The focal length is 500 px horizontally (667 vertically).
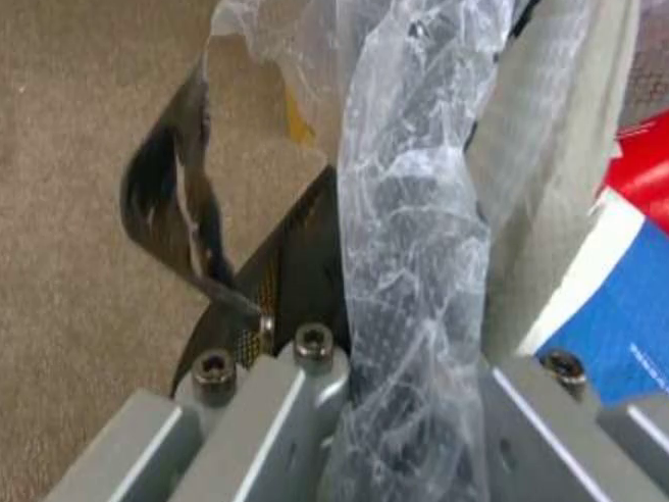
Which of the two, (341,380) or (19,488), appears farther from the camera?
(19,488)

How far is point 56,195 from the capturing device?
0.478m

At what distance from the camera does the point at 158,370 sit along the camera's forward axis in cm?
44.9

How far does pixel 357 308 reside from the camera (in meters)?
0.109

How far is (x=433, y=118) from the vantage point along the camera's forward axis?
10.8cm

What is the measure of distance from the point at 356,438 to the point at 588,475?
4.3cm

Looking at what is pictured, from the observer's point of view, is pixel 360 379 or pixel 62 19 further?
pixel 62 19

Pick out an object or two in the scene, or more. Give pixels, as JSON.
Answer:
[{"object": "crinkly clear bag", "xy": [414, 161]}]

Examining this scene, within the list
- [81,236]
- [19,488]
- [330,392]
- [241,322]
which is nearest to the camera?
[330,392]

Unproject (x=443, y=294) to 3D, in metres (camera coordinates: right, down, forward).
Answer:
(0.022, 0.006, 0.102)

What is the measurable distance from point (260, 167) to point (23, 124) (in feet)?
0.835

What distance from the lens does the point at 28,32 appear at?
0.539 metres

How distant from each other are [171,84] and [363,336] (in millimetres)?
544

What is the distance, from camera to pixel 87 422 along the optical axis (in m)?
0.408

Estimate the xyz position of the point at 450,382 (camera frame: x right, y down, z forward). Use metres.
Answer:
(0.022, 0.019, 0.098)

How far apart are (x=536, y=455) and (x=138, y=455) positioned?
0.208ft

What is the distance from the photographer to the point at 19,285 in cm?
43.2

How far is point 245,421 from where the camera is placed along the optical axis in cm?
8.1
